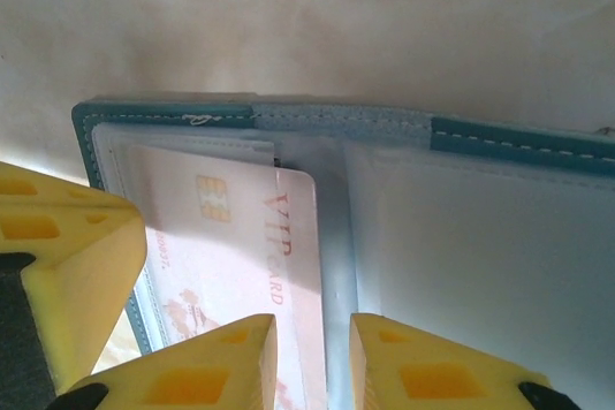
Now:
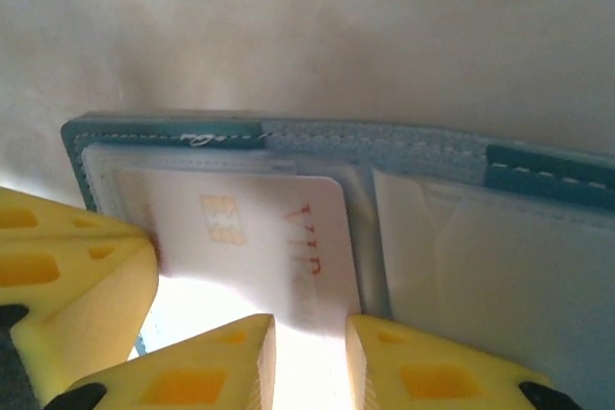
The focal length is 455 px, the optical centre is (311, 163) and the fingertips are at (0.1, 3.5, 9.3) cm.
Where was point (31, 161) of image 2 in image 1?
[38, 141]
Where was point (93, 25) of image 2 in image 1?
[108, 21]
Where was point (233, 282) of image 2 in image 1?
[217, 256]
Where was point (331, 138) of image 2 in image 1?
[311, 118]
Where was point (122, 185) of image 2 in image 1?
[128, 158]
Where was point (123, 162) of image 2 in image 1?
[129, 139]
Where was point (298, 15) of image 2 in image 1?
[284, 14]
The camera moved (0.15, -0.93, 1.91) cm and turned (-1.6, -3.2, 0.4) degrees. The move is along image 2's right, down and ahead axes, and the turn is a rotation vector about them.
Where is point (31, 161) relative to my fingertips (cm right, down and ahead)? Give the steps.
In image 1: (38, 141)
Lens distortion: small
Corrected for the turn = (38, 141) rotated by (1.6, 3.2, -0.4) degrees = (71, 131)
Disparity in x = 71 - 31 = 40 px
Pixels from centre = 71 - 311 = -240 px
Depth = (focal length · move right - pixels from centre · move ahead) / disparity = (455 · 0.15 - (-240) · 1.91) / 40 = (68.25 - (-458.4)) / 40 = 526.65 / 40 = 13.2 cm
Right of the camera = (x - centre x) · depth / focal length = (31 - 311) · 13.2 / 455 = -8.1 cm
Down from the camera = (y - centre y) · depth / focal length = (161 - 163) · 13.2 / 455 = -0.1 cm
From the fingertips = (right, down, depth) - fingertips = (-8.1, -0.1, 13.2) - (0.1, 3.5, 9.3) = (-8.2, -3.6, 3.9) cm
Between the fingers? no
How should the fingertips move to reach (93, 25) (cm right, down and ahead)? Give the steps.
In image 1: (108, 21)
Lens distortion: small
Corrected for the turn = (108, 21) rotated by (1.6, 3.2, -0.4) degrees = (135, 12)
Disparity in x = 135 - 93 = 42 px
Pixels from centre = 135 - 311 = -176 px
Depth = (focal length · move right - pixels from centre · move ahead) / disparity = (455 · 0.15 - (-176) · 1.91) / 42 = (68.25 - (-336.16)) / 42 = 404.41 / 42 = 9.6 cm
Right of the camera = (x - centre x) · depth / focal length = (93 - 311) · 9.6 / 455 = -4.6 cm
Down from the camera = (y - centre y) · depth / focal length = (25 - 163) · 9.6 / 455 = -2.9 cm
From the fingertips = (right, down, depth) - fingertips = (-4.6, -2.9, 9.6) - (0.1, 3.5, 9.3) = (-4.7, -6.4, 0.3) cm
Between the fingers? no
